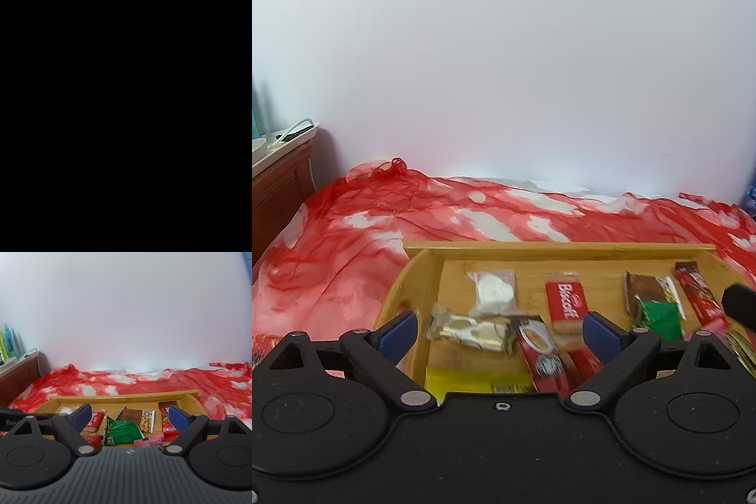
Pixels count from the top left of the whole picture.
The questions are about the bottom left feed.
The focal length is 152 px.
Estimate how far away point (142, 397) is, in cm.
32.5
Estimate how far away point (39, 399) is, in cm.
43.2
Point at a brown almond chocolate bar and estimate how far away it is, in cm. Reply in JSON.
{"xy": [138, 419], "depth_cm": 26.6}
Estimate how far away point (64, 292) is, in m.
0.527
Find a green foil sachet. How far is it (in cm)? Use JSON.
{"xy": [122, 433], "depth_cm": 22.6}
